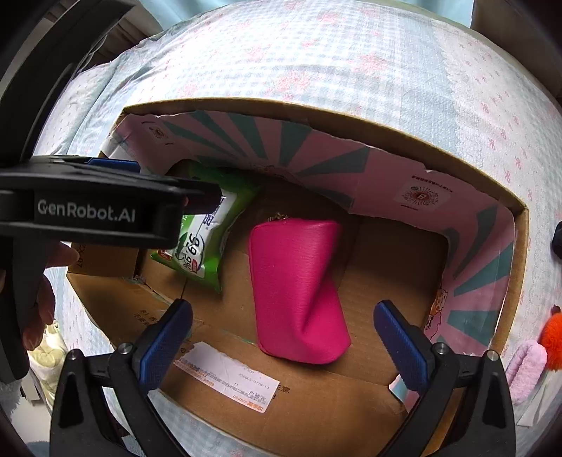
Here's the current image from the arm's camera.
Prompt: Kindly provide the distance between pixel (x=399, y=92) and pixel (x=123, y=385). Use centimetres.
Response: About 31.3cm apart.

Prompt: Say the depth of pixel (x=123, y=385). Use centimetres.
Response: Estimated at 4.7cm.

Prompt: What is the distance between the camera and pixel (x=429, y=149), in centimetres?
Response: Looks like 7.3cm.

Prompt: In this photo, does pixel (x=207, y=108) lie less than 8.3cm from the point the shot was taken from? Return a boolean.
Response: False

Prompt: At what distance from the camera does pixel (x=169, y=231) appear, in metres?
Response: The camera is 0.064m from pixel (x=169, y=231).

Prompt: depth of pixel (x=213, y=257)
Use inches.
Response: 6.7in from the camera.

